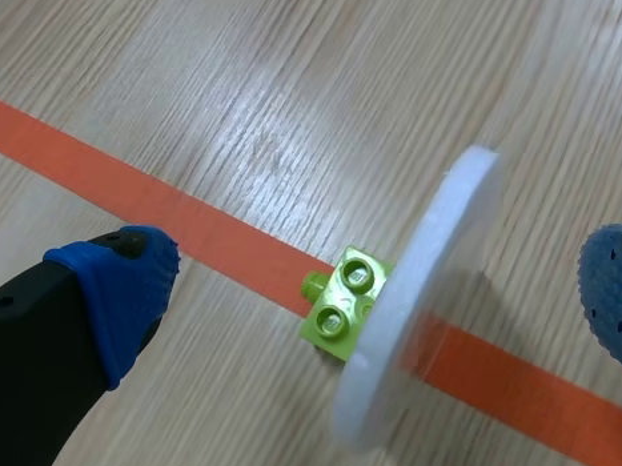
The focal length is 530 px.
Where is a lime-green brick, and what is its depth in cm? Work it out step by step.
Pixel: (344, 304)
Edge pixels: (314, 346), (358, 251)
Size in the image = √((358 − 314)² + (346 − 251)²) = 105 px
True size ≈ 3.3 cm
Depth = focal length × true size / size in the image = 530 × 3.3 / 105 = 16.7 cm
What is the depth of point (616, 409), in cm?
15.5
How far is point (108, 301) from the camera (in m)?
0.091
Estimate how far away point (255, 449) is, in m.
0.168
